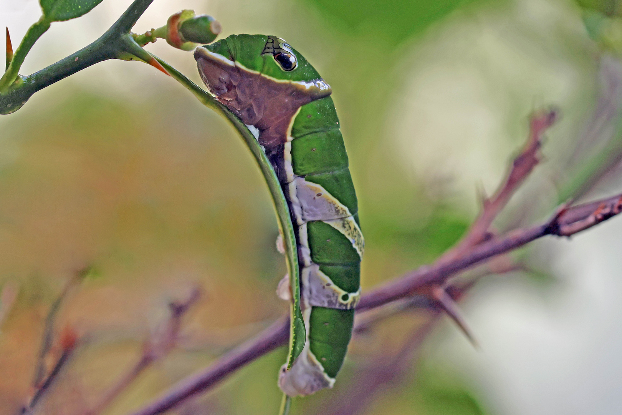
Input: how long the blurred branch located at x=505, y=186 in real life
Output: approximately 2.8 cm
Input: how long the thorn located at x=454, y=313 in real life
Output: approximately 1.1 cm
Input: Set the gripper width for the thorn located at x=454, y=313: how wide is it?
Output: approximately 0.2 cm
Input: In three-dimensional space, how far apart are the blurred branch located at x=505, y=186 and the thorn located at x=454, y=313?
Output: approximately 2.1 cm
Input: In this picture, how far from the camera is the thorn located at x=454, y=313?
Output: approximately 9.4 cm
